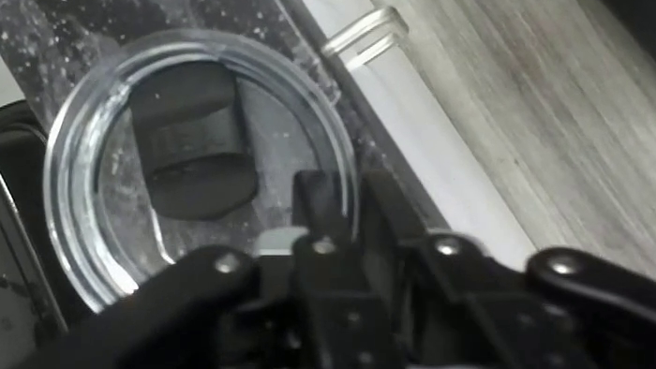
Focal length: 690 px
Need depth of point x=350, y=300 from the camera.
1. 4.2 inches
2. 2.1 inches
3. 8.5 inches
1
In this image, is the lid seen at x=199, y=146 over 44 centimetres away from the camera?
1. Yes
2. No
2
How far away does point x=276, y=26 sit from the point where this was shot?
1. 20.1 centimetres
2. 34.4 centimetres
1
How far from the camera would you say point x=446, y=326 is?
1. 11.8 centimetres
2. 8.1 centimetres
1
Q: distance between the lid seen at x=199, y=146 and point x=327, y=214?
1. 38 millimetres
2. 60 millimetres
2
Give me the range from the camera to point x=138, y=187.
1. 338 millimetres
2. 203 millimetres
2
